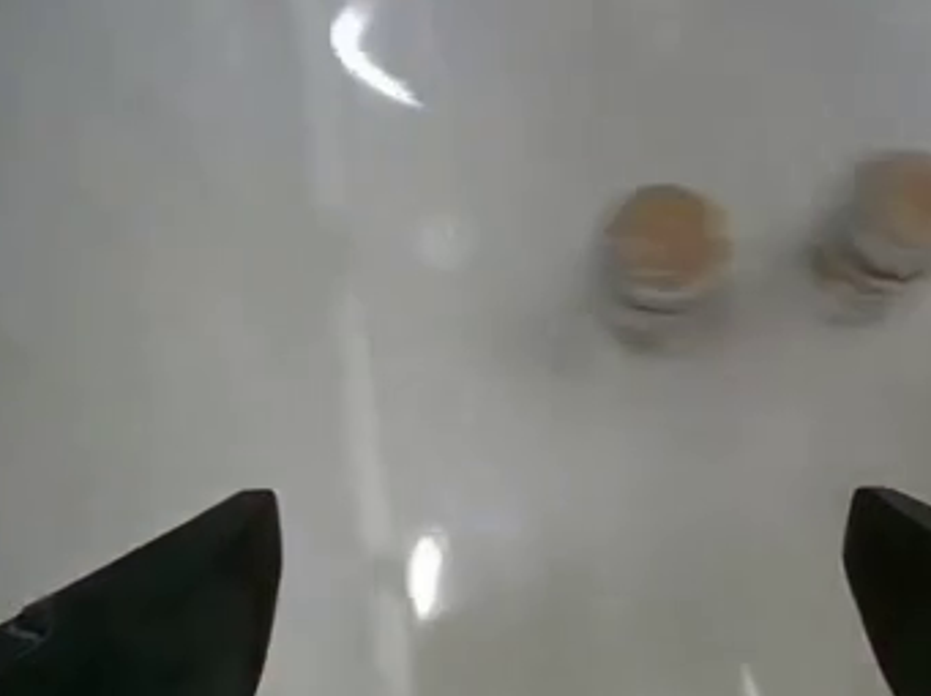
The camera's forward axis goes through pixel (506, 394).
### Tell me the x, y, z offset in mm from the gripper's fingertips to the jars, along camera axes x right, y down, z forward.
(38, -59, 150)

